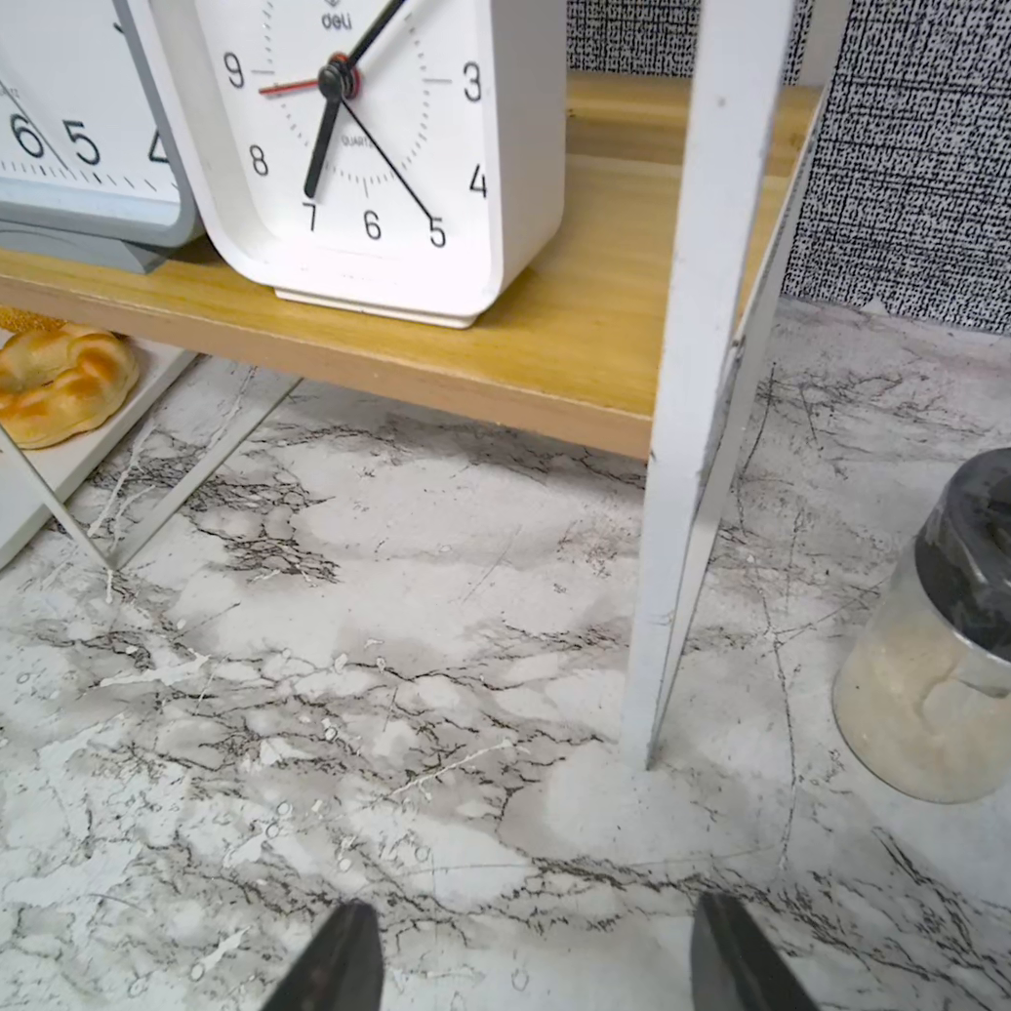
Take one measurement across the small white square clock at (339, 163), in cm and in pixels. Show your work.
True span ≈ 9.2 cm
Endpoints: (184, 163), (563, 163)
Span in the image = 563 − 184 = 379 px
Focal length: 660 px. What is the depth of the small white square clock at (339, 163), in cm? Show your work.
Depth = focal length × true span / span in the image = 660 × 9.2 / 379 = 16.0 cm
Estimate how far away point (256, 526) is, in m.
0.360
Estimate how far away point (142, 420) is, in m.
0.424
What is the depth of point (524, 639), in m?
0.307
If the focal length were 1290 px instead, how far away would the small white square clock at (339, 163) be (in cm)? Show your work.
Depth = focal length × true span / span in the image = 1290 × 9.2 / 379 = 31.3 cm
